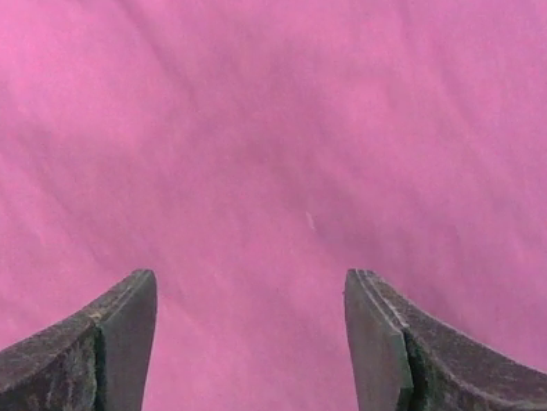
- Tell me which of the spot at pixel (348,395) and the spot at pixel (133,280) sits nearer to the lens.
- That would be the spot at pixel (133,280).
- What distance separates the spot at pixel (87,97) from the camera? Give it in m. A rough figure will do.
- Approximately 0.23 meters.
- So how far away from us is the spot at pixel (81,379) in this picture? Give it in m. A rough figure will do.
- 0.09 meters or so.
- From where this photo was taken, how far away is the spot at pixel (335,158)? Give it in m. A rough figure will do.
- About 0.23 meters.
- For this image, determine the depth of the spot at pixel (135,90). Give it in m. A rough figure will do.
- Estimated at 0.23 meters.
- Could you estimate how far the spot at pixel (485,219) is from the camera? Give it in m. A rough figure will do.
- 0.23 meters.
